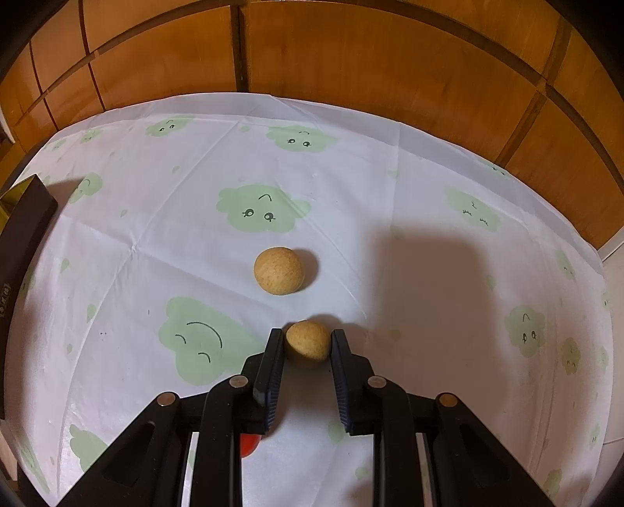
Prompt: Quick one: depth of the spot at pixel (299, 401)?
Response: Its depth is about 4.3 inches.

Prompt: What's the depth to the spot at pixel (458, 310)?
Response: The spot at pixel (458, 310) sits about 5.4 inches away.

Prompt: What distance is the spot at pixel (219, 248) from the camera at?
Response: Approximately 5.7 inches.

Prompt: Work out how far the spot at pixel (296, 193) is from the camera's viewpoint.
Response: About 6.7 inches from the camera.

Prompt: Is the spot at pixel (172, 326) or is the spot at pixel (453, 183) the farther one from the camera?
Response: Probably the spot at pixel (453, 183).

